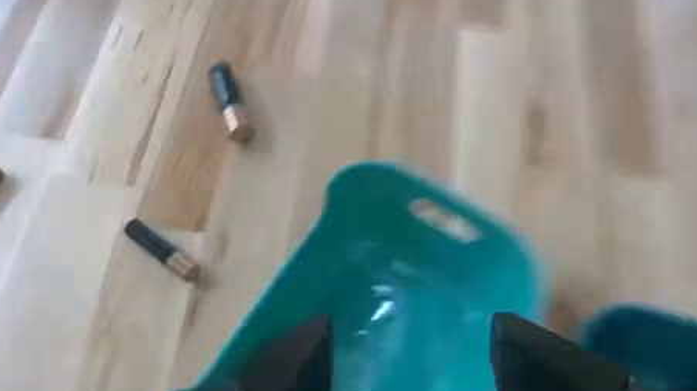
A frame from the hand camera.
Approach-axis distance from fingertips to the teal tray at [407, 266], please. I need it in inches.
6.0
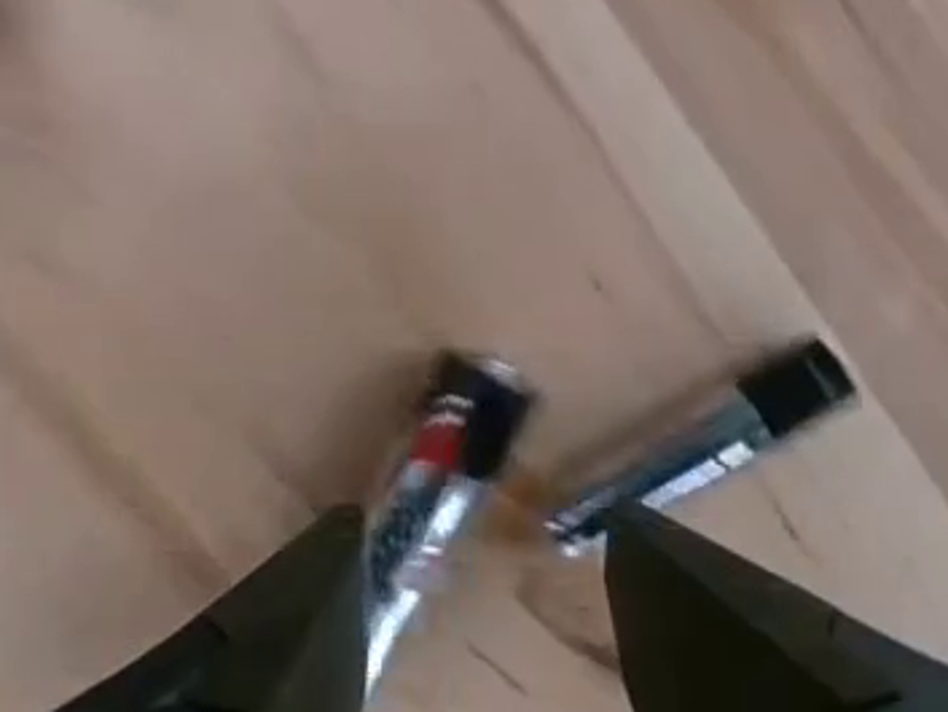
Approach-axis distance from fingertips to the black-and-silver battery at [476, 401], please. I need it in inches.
0.6
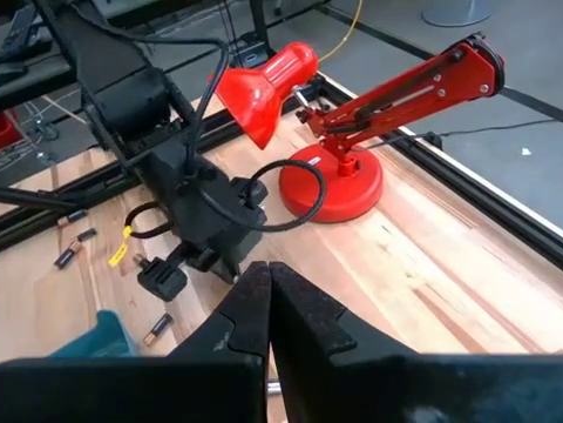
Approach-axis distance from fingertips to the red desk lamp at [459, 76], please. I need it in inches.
9.4
